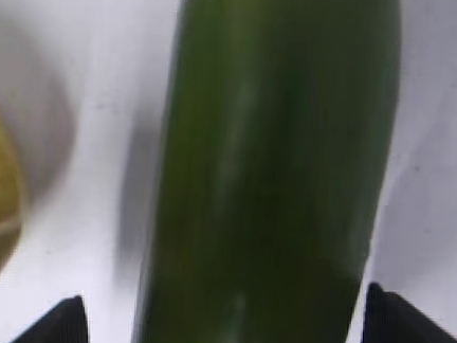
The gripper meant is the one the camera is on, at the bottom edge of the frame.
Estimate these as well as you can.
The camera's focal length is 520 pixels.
**From this vantage point, how far off is the long dark green cucumber at (261, 218)? Tell me briefly.**
Estimated at 3.7 inches.

**Relative to the gripper's current aim, how far over and up or down is the long dark green cucumber at (261, 218)? Tell me briefly.**
Go 0.3 inches to the right and 1.3 inches up.

